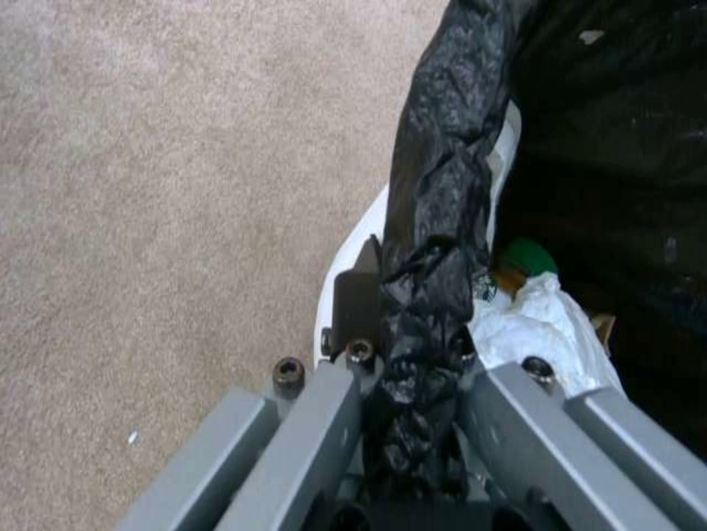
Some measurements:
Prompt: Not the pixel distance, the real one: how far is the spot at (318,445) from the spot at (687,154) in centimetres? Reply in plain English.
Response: Just about 19.0 cm.

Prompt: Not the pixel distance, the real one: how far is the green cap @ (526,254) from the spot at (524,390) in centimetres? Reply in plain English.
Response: Just about 16.5 cm.

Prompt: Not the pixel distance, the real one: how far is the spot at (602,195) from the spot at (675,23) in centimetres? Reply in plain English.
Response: Just about 6.8 cm.

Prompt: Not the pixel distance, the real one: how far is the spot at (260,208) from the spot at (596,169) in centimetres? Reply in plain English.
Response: Just about 32.6 cm.

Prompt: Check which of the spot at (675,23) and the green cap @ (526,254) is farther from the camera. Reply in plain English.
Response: The green cap @ (526,254), it's more distant.

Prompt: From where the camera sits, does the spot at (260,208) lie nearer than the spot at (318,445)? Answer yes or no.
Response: no

